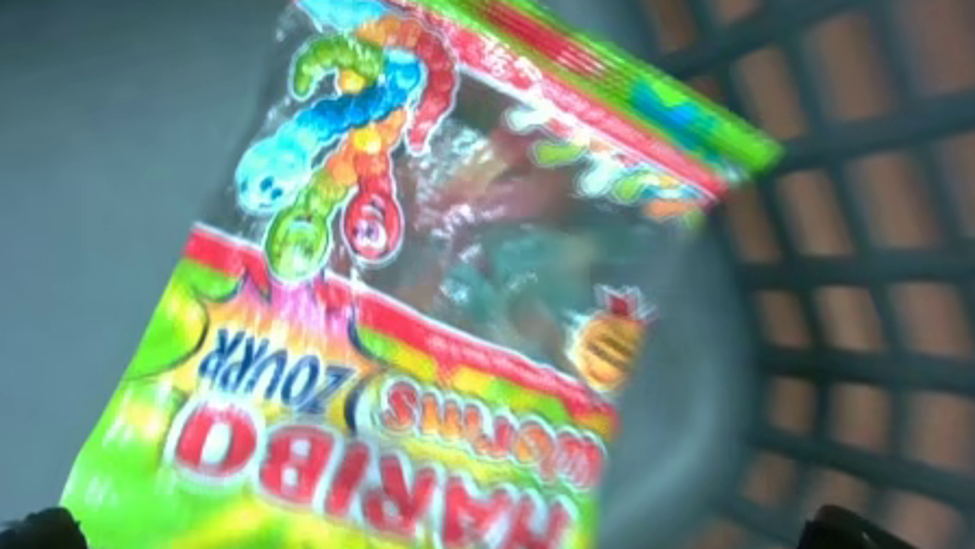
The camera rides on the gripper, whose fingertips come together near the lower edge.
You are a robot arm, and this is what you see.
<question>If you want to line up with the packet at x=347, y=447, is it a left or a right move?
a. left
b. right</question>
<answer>a. left</answer>
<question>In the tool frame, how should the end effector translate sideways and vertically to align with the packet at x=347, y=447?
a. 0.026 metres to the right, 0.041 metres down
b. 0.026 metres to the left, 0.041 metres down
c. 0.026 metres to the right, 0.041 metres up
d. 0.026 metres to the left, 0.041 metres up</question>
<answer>b. 0.026 metres to the left, 0.041 metres down</answer>
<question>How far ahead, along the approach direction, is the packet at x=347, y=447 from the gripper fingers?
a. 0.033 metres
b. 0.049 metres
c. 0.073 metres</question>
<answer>c. 0.073 metres</answer>
